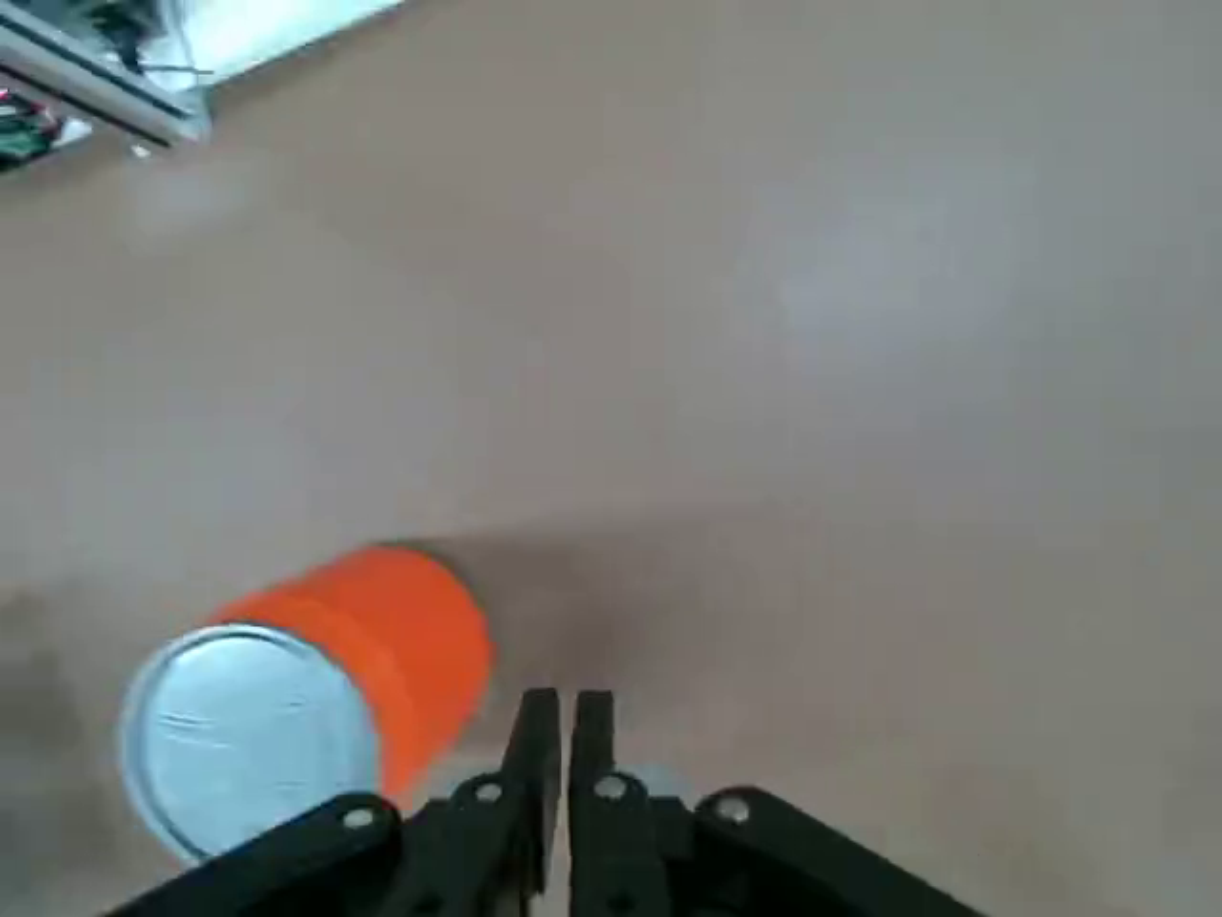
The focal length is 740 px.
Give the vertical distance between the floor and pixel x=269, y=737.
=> approx. 21 centimeters
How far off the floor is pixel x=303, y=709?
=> approx. 21 centimeters
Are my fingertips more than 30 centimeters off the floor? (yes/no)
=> yes
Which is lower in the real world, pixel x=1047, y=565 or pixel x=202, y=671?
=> pixel x=1047, y=565
